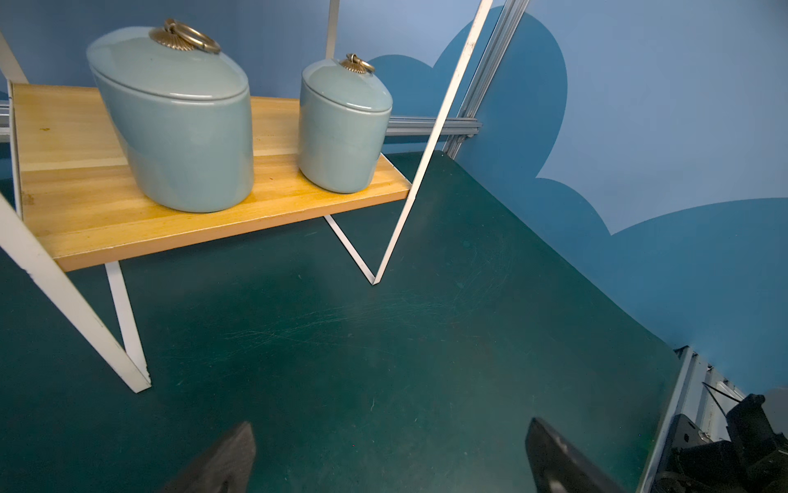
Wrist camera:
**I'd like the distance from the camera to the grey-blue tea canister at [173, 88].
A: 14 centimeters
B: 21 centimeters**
A: 14 centimeters

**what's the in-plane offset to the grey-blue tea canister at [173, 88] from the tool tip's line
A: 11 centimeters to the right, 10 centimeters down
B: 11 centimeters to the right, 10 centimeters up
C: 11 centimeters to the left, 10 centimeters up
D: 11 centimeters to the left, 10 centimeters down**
C: 11 centimeters to the left, 10 centimeters up

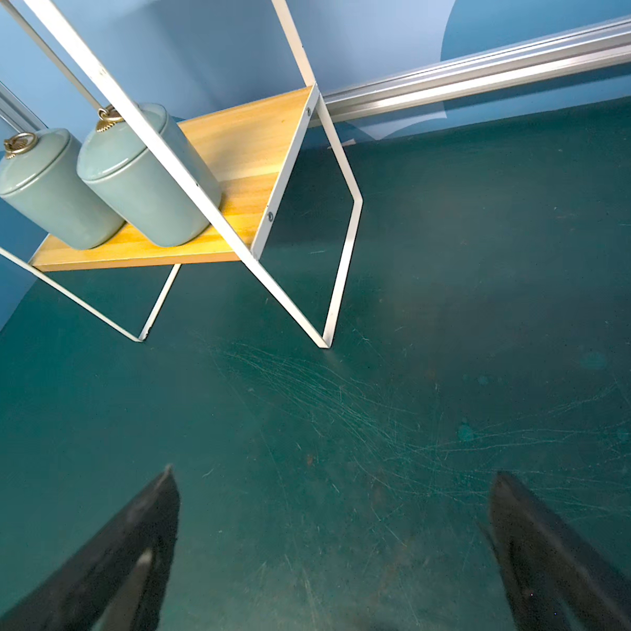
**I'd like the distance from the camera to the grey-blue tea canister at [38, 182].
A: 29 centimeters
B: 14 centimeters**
A: 29 centimeters

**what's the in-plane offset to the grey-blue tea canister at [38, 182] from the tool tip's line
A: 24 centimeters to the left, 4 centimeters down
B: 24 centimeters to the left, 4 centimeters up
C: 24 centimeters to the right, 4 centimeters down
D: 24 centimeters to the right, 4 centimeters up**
B: 24 centimeters to the left, 4 centimeters up

